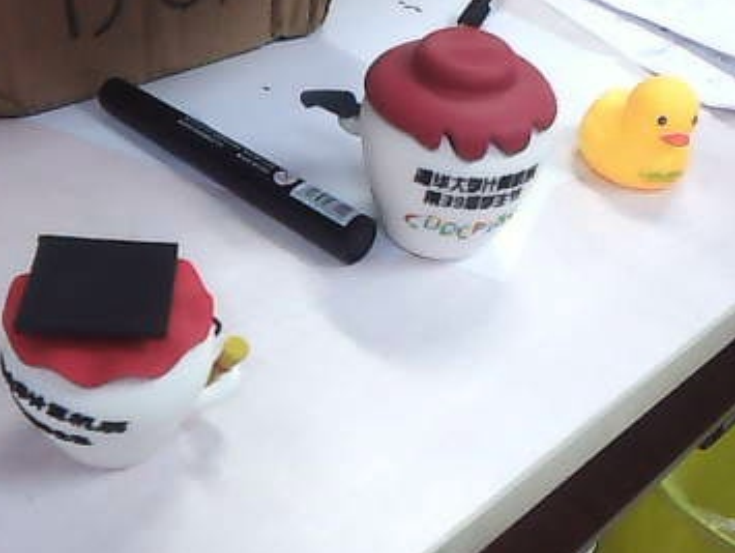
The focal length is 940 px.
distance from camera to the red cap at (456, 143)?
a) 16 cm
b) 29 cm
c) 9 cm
b)
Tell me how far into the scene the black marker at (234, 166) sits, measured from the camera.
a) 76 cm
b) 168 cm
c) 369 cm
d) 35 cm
d)
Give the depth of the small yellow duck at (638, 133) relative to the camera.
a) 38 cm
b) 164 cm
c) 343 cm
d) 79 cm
a)
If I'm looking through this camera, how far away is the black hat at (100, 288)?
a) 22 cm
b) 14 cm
a)
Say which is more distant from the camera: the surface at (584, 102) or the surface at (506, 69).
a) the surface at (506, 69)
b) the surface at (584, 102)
b)
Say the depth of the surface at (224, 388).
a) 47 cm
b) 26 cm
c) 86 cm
b)
